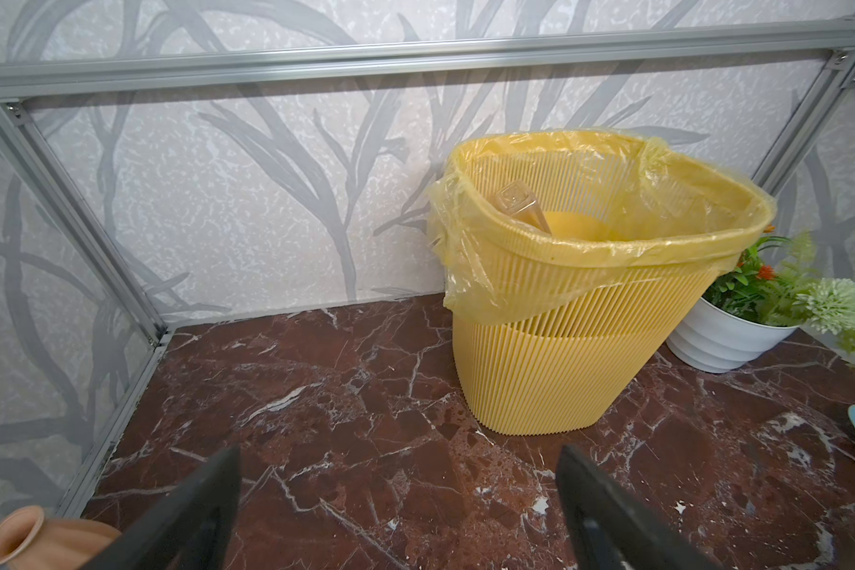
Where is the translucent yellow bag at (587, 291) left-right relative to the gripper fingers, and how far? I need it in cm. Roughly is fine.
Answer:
15 cm right to line up with the translucent yellow bag at (587, 291).
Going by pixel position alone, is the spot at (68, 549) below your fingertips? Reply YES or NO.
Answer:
YES.
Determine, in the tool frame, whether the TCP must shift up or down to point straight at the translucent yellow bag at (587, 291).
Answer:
To aim directly at the translucent yellow bag at (587, 291), the end effector must shift, in its own frame, down.
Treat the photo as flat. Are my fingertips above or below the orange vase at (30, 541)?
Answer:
The fingertips appear above the orange vase at (30, 541) in the photo.
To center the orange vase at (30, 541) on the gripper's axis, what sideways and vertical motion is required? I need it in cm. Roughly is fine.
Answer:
The in-plane displacement from the gripper axis to the orange vase at (30, 541) amounts to 30 cm left and 20 cm down.
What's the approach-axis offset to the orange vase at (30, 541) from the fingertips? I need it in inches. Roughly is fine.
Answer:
Roughly 3 in.
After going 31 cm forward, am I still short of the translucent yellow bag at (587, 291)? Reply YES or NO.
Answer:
NO.
